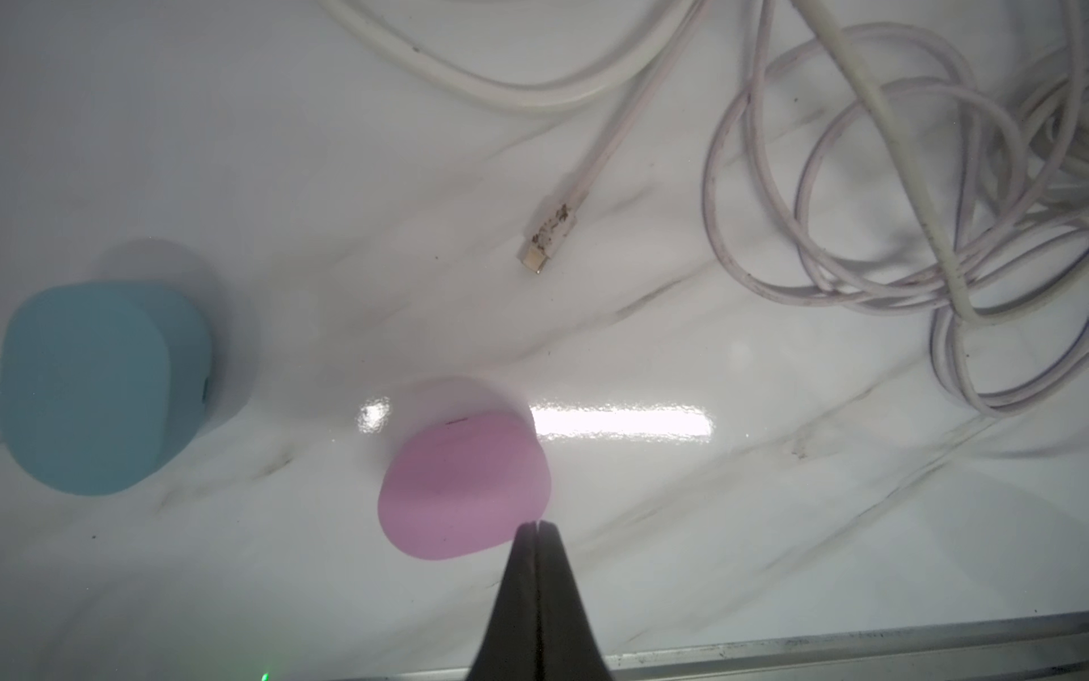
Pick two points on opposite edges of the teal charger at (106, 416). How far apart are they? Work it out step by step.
True size ≈ 5.9 cm
Edges: (106, 282), (106, 494)
Apparent size = 494 - 282 = 212 px
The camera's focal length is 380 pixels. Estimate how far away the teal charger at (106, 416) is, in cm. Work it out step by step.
Depth = focal length · true size / apparent size = 380 · 5.9 / 212 = 10.6 cm
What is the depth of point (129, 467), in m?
0.112
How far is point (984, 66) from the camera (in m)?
0.152
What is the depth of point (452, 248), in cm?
13.5
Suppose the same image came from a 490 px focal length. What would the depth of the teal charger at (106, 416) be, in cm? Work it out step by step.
Depth = focal length · true size / apparent size = 490 · 5.9 / 212 = 13.6 cm
